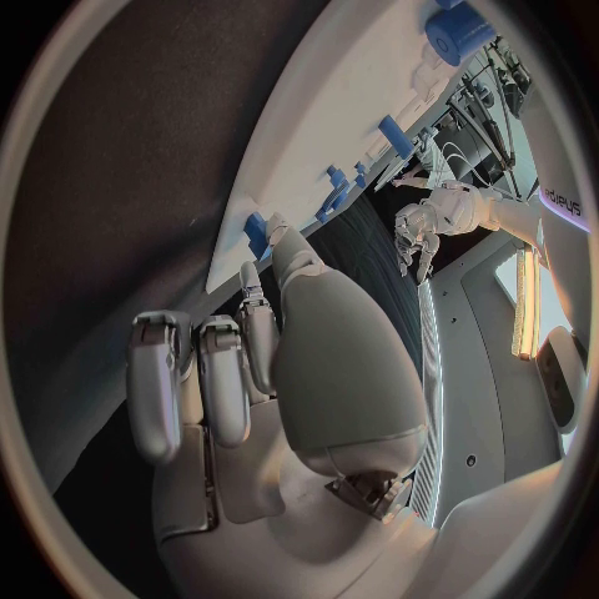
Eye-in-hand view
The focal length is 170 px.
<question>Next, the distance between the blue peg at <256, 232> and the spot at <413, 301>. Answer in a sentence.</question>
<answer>Measured point to point, the blue peg at <256, 232> and the spot at <413, 301> are 104.0 inches apart.</answer>
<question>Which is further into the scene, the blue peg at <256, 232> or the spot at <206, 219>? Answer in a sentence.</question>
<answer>From the camera's viewpoint, the farther of the blue peg at <256, 232> and the spot at <206, 219> is the blue peg at <256, 232>.</answer>
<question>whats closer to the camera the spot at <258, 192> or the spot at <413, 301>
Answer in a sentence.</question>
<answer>Of the spot at <413, 301> and the spot at <258, 192>, the one nearer the lens is the spot at <258, 192>.</answer>
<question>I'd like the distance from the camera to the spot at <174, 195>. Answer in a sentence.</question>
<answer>From where the picture was taken, the spot at <174, 195> is about 2.4 inches away.</answer>
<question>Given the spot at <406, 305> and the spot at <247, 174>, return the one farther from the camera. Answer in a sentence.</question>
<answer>Of the spot at <406, 305> and the spot at <247, 174>, the one farther from the camera is the spot at <406, 305>.</answer>
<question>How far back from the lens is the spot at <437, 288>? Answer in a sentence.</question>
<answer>From the lens, the spot at <437, 288> is about 85.5 inches away.</answer>
